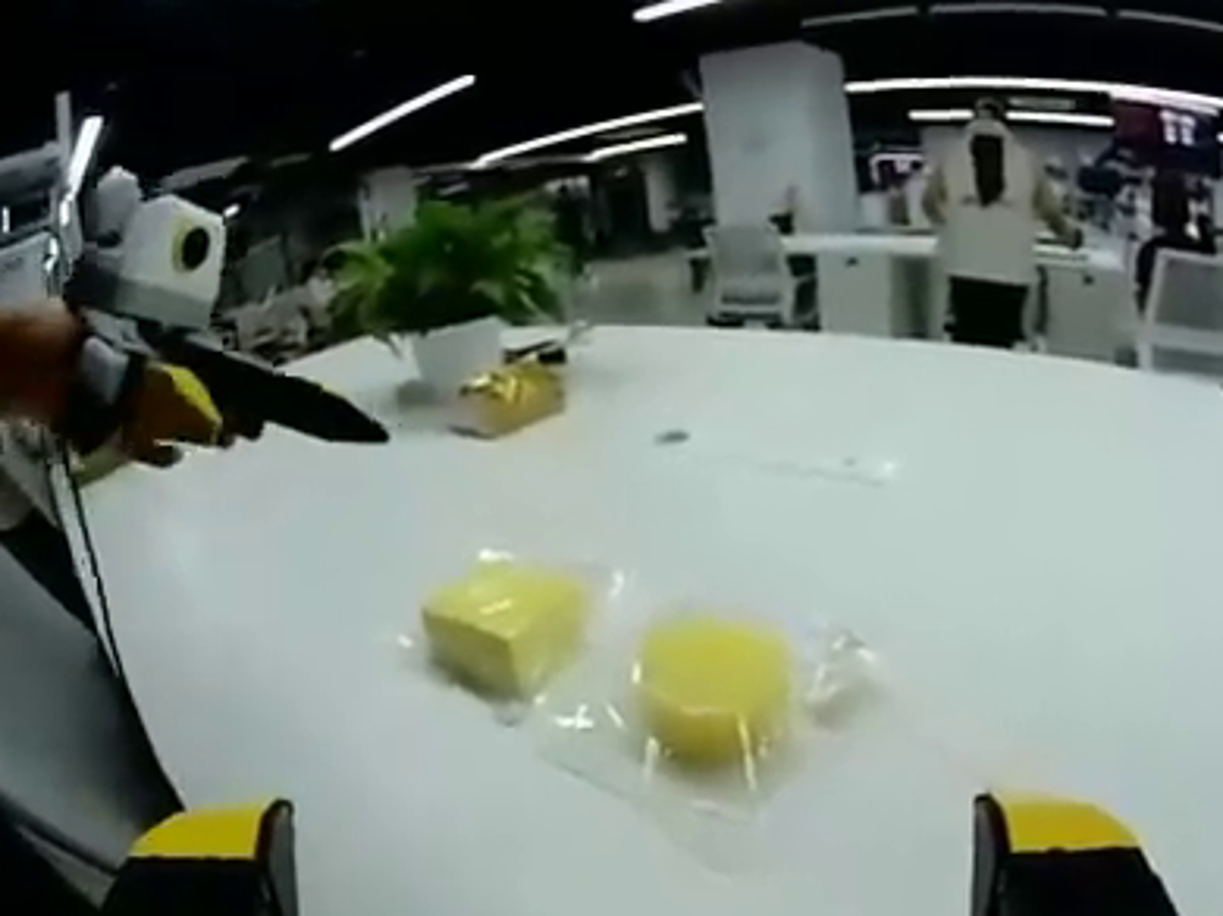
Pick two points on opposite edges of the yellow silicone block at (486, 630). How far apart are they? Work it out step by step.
Actual span ~ 10.8 cm
Endpoints: (424, 630), (584, 630)
Span in pixels = 584 - 424 = 160 px
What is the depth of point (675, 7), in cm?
358.9
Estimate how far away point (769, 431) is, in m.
0.750
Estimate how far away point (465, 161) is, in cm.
519.1
